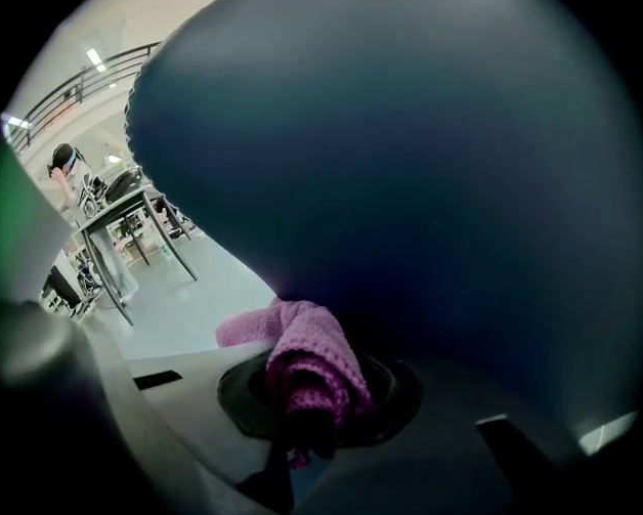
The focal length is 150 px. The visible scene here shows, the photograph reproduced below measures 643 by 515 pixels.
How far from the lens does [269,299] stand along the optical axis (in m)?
0.761

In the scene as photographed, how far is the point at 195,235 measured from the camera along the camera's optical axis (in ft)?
5.885

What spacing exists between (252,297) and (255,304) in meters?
0.062

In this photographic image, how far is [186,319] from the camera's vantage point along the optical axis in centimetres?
68.3

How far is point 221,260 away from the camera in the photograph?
1.161m

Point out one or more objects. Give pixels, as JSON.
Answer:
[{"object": "purple cloth", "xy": [308, 353]}]

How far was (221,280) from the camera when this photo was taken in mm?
946

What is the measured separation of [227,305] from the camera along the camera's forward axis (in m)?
0.755

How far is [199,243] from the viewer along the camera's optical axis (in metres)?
1.575

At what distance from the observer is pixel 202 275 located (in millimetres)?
1014

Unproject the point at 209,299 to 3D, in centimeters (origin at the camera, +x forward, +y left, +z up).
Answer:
(80.2, 67.7, -25.6)

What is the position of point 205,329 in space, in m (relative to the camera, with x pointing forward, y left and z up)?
(0.636, 0.586, -0.364)
